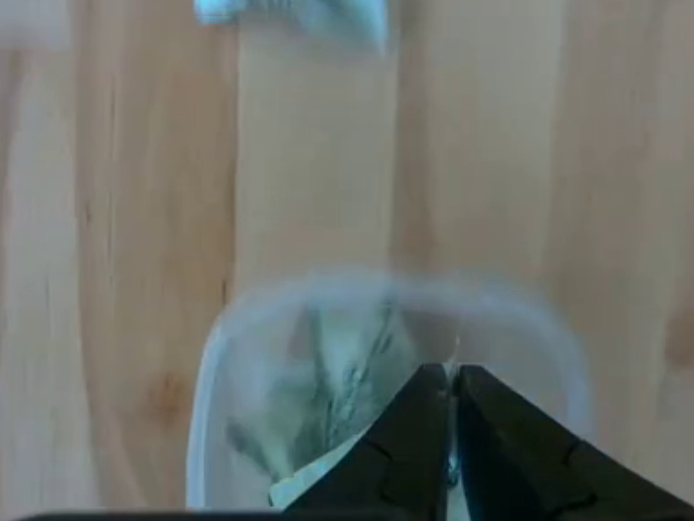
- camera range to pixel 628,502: 6 centimetres
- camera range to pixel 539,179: 17 centimetres
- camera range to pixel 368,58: 16 centimetres
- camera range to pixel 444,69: 16 centimetres
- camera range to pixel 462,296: 17 centimetres
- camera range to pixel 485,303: 17 centimetres
